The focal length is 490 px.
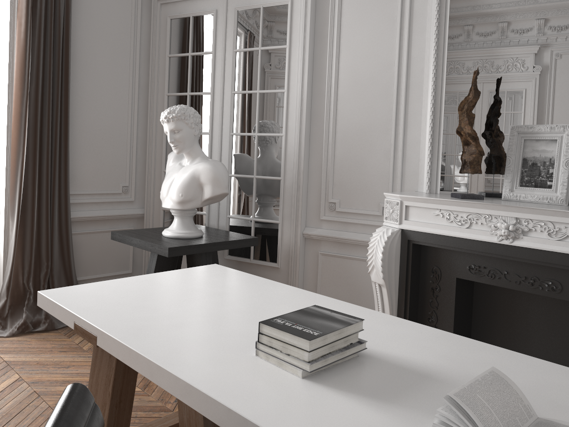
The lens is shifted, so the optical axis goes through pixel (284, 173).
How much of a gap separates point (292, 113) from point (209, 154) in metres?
0.82

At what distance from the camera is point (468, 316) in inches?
116

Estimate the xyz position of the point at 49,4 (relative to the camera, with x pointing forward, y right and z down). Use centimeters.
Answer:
(369, -177, -127)

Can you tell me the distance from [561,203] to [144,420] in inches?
94.7

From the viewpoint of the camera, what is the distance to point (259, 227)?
384 cm

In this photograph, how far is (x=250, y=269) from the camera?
3.88 m

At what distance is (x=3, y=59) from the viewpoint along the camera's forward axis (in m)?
3.70

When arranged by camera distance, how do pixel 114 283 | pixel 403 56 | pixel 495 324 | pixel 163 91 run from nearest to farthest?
pixel 114 283 < pixel 495 324 < pixel 403 56 < pixel 163 91

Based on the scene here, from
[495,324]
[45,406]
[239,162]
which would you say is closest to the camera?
[45,406]

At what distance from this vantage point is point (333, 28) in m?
3.59

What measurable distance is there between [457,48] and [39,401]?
3124 millimetres

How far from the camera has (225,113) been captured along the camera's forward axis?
13.1 feet

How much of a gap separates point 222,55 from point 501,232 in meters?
2.53

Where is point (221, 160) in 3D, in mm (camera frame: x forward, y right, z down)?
(4009, -515, -103)

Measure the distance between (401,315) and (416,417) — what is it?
184cm

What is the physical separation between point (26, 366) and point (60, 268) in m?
0.99

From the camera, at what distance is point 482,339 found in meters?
2.94

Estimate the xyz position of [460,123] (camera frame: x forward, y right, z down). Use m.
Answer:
(2.82, 1.01, -0.29)

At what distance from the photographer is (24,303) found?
361 cm

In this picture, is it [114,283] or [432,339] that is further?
[114,283]

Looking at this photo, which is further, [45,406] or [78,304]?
[45,406]

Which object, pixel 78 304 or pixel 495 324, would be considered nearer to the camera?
pixel 78 304

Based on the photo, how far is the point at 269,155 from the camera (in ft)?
12.4
